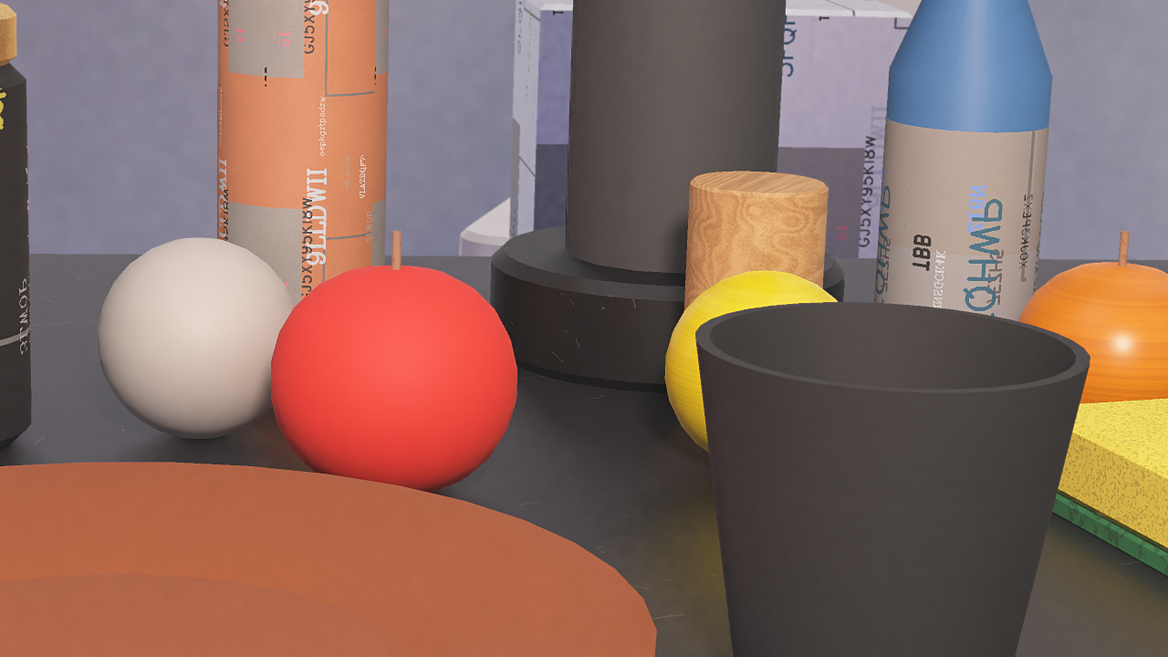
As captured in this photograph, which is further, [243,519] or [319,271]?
[319,271]

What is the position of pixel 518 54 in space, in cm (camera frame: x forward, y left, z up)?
(185.7, 5.0, 20.9)

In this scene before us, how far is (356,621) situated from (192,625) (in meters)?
0.04

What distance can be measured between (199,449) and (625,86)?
0.617 ft

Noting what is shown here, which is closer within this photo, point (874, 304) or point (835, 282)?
point (874, 304)

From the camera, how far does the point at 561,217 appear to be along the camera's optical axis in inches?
69.83

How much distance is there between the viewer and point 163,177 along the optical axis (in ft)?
11.33

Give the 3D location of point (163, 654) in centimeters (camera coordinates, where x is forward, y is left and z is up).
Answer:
(52.5, 9.0, -7.0)

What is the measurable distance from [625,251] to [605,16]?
0.250ft

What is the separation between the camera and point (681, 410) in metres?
0.68

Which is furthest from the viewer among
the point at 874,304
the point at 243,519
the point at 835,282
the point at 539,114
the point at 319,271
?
the point at 539,114

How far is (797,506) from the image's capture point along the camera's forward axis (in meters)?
0.49

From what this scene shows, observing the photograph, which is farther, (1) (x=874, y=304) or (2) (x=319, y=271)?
(2) (x=319, y=271)

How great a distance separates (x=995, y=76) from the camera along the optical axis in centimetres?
73.3

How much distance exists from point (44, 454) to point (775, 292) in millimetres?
210

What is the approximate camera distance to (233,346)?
679 mm

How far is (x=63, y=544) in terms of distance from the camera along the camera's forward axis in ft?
1.91

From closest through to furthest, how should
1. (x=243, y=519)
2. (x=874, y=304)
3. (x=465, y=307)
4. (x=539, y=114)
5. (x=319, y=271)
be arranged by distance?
(x=874, y=304) → (x=243, y=519) → (x=465, y=307) → (x=319, y=271) → (x=539, y=114)

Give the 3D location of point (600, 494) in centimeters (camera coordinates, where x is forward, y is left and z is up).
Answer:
(66.7, -0.5, -4.5)

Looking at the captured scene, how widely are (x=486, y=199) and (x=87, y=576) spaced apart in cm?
280.2

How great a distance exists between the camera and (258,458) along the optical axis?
0.69 meters

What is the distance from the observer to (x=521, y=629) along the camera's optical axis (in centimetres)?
52.7

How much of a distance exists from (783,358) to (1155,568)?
13.3cm
